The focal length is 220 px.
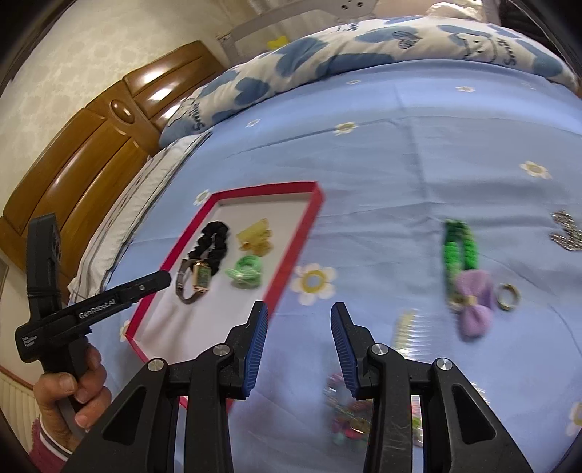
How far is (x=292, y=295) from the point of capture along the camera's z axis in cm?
21.2

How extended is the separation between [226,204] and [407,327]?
13.07 inches

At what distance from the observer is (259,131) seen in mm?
514

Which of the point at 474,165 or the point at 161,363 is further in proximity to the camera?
the point at 474,165

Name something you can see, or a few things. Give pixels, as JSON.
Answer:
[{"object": "beaded bracelet", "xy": [346, 418]}, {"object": "glossy wooden headboard", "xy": [91, 146]}]

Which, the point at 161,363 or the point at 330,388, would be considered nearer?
the point at 161,363

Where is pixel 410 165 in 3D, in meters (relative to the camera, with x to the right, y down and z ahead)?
(0.145, -0.107, 0.242)

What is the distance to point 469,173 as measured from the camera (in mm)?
195

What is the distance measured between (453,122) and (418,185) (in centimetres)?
17.8

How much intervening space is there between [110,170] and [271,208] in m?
0.95

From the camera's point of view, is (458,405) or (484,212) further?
(484,212)

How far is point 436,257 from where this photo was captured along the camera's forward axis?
17.3 cm

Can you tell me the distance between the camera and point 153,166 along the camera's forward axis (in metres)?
0.64

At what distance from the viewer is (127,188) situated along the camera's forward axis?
718mm

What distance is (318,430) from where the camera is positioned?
0.13 meters

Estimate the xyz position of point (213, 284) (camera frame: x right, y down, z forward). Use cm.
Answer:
(-10.4, 4.4, 26.7)

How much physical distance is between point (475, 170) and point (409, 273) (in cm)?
16.7

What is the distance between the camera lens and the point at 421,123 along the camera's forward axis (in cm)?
27.9
